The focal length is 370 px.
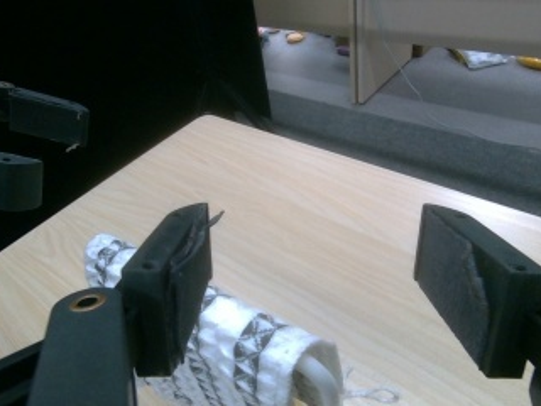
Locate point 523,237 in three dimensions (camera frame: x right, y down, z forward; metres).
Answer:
(0.271, 0.037, 0.385)

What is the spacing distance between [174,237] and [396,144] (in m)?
1.550

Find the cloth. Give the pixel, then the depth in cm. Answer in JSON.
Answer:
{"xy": [244, 337], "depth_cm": 15.0}

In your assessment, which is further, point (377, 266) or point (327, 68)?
point (327, 68)

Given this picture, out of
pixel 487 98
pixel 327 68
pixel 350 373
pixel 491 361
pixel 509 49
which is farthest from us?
pixel 327 68

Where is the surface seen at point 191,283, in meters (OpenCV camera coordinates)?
(-0.018, 0.018, 0.084)

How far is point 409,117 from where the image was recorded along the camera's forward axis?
1.612m

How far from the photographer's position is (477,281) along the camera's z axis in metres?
0.074

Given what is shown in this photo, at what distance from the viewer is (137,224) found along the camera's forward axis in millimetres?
510

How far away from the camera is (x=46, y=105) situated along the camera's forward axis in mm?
214

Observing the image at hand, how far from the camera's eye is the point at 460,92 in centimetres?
169.0

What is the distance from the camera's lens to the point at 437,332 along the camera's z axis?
33.1 cm

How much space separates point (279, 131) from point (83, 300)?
186.6cm

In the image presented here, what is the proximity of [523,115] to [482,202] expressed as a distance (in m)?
1.381

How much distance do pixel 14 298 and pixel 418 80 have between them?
1.881 m

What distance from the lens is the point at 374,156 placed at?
1510 millimetres

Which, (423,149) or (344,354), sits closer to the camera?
(344,354)

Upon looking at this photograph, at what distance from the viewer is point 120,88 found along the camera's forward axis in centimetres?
127.6
